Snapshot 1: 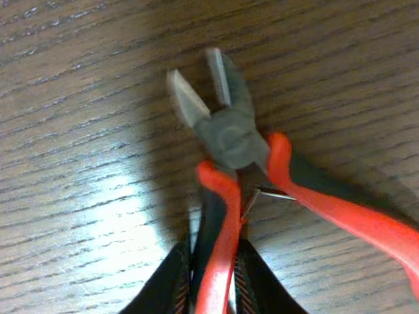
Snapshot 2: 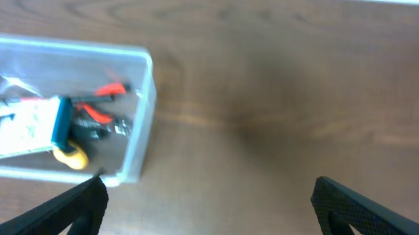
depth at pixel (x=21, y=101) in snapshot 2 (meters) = 0.335
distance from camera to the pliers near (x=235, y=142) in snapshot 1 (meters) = 0.081
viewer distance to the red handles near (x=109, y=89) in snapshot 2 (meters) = 0.370
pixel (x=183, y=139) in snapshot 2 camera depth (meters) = 0.360
